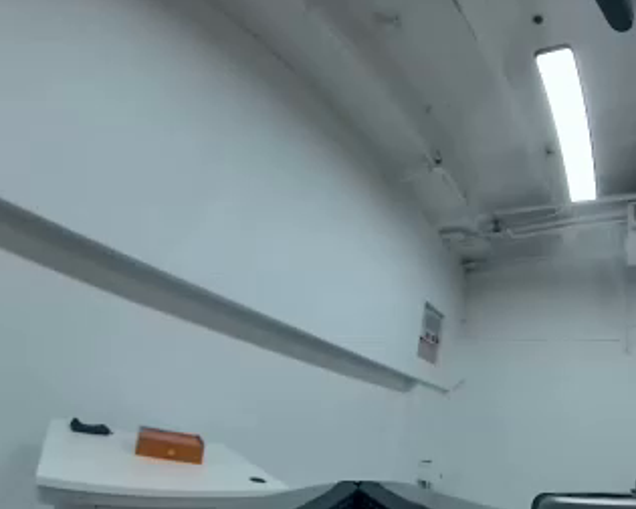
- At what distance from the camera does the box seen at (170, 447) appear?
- 0.90 m
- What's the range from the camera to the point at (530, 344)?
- 2.57 m
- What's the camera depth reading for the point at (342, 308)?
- 2.03 m
